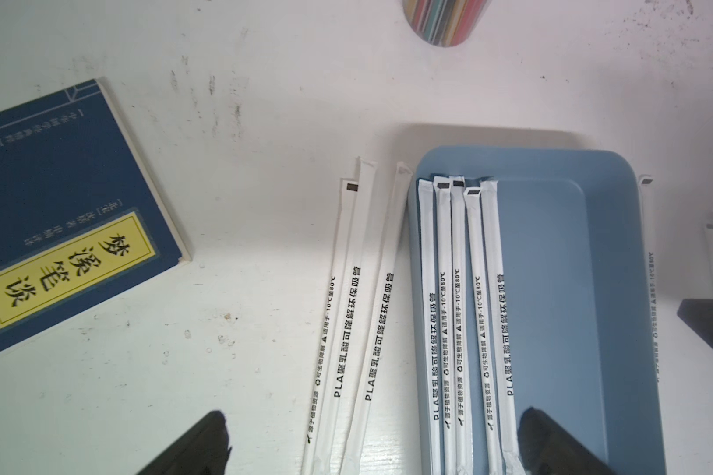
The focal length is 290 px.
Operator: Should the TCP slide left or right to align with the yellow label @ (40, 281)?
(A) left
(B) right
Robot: A
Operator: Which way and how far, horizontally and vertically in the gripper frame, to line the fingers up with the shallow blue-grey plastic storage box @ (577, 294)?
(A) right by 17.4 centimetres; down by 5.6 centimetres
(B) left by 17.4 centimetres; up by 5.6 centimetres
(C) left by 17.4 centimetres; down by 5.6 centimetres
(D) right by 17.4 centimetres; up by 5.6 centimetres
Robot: A
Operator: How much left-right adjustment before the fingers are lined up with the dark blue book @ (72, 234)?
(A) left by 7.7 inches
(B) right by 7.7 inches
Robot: A
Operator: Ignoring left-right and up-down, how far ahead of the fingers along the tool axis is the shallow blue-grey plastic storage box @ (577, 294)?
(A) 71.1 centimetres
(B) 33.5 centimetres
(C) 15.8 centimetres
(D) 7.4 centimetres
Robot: C
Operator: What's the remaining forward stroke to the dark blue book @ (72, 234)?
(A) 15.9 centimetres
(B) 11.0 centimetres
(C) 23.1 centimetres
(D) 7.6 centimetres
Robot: B
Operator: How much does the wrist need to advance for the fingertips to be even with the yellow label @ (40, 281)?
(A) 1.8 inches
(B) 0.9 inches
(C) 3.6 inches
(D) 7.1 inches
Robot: C
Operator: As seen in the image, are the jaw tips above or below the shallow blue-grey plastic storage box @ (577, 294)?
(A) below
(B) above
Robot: A
